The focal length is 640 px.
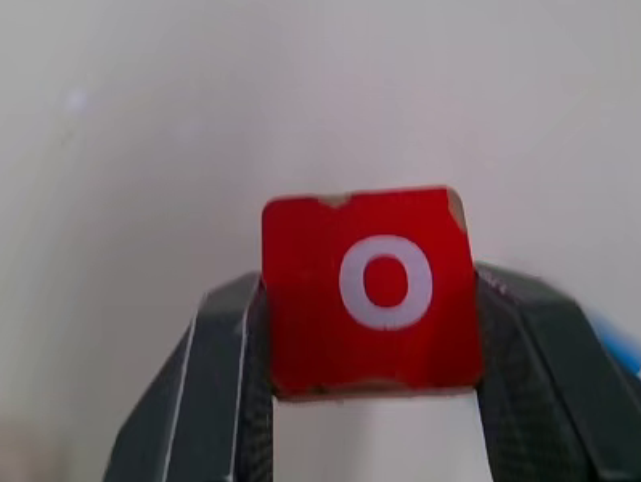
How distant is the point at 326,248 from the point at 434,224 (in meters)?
0.017

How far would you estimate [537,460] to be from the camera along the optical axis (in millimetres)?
68

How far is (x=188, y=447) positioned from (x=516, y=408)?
1.51 inches

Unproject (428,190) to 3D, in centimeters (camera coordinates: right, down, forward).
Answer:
(1.7, -0.8, 10.2)

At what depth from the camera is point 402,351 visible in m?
0.095

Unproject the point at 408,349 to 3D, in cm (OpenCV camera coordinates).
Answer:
(1.3, 1.6, 9.5)

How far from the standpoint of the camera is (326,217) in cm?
10.4

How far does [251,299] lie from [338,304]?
1.7cm

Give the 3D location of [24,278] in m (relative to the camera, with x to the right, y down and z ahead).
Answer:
(-0.075, 0.010, 0.155)

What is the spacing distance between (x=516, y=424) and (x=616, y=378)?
1.4 centimetres

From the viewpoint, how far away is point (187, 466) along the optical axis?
60 millimetres

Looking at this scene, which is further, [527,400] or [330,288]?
[330,288]

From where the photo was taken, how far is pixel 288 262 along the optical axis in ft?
0.332

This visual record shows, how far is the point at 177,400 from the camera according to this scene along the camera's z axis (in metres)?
0.066

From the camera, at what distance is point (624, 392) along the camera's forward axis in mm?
65

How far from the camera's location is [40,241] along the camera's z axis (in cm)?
15.9

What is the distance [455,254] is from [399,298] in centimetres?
1.1

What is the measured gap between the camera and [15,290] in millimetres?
154
